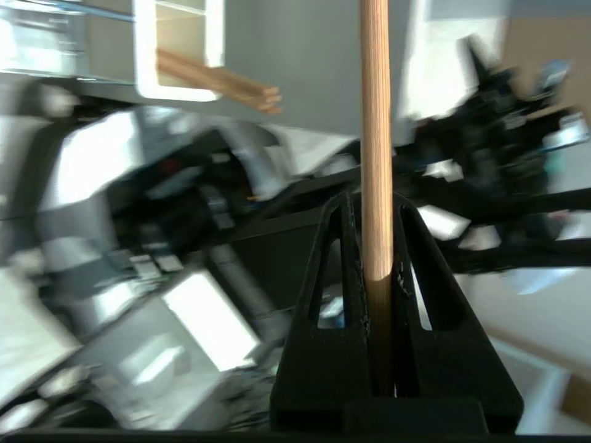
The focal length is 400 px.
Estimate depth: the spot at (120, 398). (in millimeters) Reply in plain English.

Depth: 456 millimetres.

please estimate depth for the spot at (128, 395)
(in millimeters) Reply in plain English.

Close to 461 millimetres.

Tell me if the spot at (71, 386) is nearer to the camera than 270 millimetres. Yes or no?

No

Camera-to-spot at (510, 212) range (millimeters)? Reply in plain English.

About 397 millimetres.

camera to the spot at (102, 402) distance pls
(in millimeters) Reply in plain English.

447 millimetres or so.

